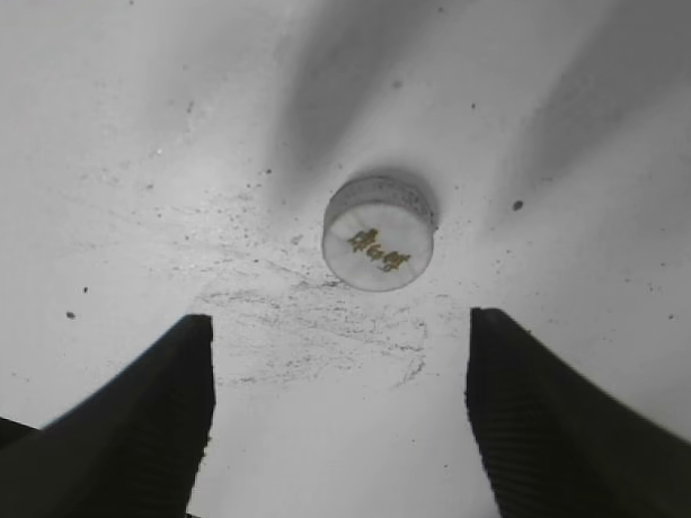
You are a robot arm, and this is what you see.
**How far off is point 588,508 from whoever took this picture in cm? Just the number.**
6.9

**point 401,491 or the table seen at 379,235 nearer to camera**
table seen at 379,235

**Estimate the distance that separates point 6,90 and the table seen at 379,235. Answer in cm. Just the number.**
9.7

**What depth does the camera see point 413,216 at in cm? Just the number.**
13.3

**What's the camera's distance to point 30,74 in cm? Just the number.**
13.1

